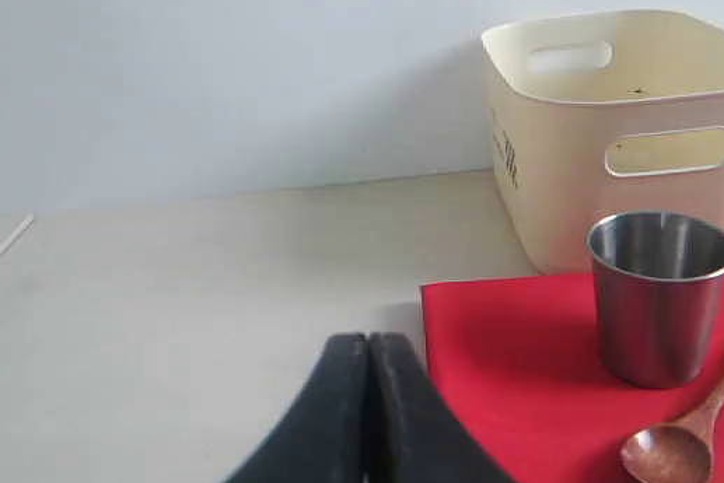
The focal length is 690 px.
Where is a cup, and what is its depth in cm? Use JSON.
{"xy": [664, 262], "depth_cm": 39.6}
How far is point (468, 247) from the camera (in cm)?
55.7
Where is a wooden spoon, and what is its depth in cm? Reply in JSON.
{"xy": [670, 455], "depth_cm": 32.6}
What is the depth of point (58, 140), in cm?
66.4
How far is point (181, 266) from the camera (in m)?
0.578
